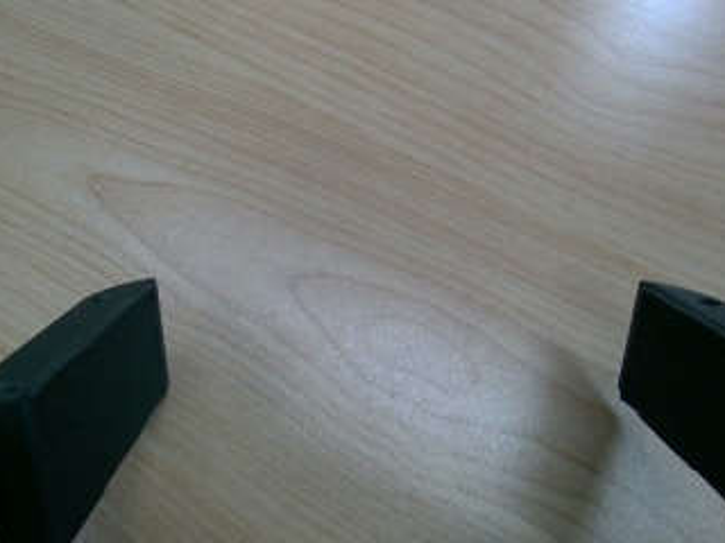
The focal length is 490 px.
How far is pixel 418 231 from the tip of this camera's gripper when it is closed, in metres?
0.018

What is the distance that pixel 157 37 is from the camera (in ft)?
0.470

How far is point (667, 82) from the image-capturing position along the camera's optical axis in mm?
150

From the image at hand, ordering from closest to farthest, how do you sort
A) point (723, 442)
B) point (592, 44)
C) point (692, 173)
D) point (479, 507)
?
1. point (723, 442)
2. point (479, 507)
3. point (692, 173)
4. point (592, 44)

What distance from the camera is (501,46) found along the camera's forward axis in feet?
0.501

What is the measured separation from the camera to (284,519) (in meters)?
0.087

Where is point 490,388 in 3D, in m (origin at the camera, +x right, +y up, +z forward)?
(0.026, -0.024, 0.102)

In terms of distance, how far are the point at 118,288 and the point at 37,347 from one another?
17mm

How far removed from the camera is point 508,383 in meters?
0.102

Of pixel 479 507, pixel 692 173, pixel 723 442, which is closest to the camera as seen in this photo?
pixel 723 442

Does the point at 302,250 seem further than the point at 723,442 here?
Yes

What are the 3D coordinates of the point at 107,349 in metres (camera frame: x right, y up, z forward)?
(-0.036, -0.011, 0.068)

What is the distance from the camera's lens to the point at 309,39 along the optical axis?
147 mm

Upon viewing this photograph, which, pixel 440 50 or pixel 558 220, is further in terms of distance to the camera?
pixel 440 50

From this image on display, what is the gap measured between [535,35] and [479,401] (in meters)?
0.120

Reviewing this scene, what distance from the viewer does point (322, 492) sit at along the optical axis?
9.0 centimetres

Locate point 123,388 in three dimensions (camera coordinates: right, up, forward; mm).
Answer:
(-35, -17, 71)

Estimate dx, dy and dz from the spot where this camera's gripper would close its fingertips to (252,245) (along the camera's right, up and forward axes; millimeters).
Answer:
(-31, 12, 0)

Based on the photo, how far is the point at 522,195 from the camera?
0.412ft

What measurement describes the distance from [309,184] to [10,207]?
0.071 m

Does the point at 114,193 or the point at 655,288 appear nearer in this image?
the point at 655,288

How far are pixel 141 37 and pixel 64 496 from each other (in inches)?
5.17

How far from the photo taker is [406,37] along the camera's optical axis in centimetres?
15.1

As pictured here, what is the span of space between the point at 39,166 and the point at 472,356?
4.44 inches

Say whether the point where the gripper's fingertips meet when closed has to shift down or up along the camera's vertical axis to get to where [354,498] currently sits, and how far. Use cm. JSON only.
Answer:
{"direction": "down", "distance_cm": 3.5}

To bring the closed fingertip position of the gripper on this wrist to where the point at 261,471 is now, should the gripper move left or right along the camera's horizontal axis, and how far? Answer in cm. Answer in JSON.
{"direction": "left", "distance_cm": 2.4}

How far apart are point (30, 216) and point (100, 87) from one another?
4.3 cm
